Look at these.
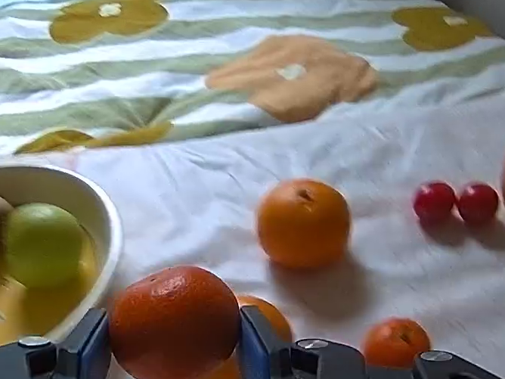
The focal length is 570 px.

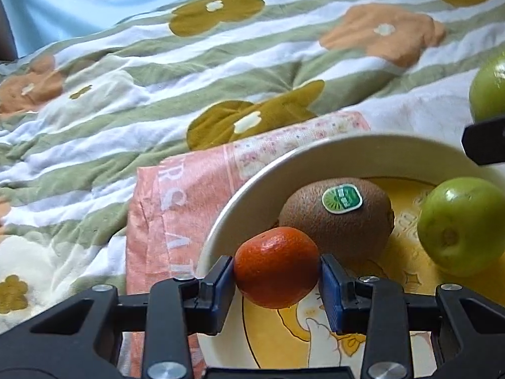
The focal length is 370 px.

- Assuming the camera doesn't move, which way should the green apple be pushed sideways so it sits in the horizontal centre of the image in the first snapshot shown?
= right
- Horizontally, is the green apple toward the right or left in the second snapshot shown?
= right
